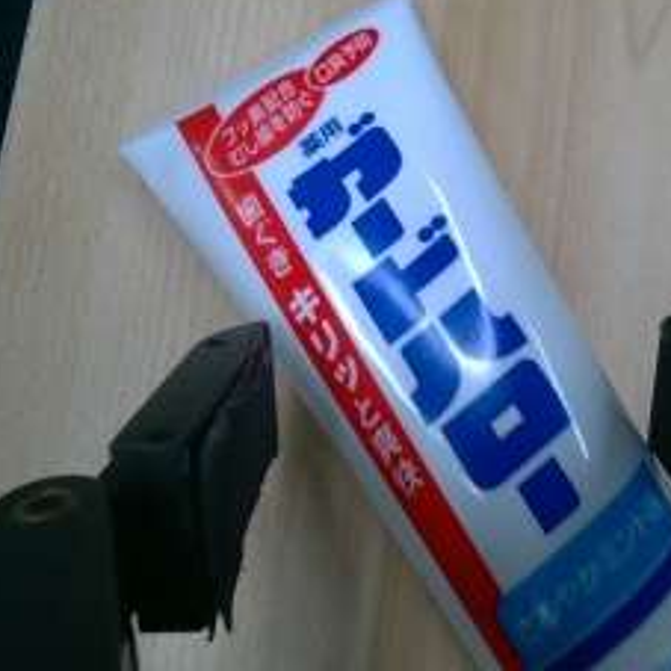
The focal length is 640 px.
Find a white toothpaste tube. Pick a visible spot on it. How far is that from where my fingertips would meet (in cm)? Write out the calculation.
Where the fingertips would meet: at (463, 365), depth ≈ 11.2 cm
White toothpaste tube: at (320, 175), depth ≈ 10.5 cm
Ahead = object depth - fingertip depth = 10.5 - 11.2 = -0.7 cm
Right of the fingertips ≈ -2.4 cm
Down from the fingertips ≈ -3.1 cm
Total distance = √(ahead² + right² + down²) = √((-0.7)² + (-2.4)² + (-3.1)²) = 4.0 cm
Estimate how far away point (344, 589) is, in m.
0.12
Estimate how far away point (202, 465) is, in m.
0.07
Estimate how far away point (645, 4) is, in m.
0.14
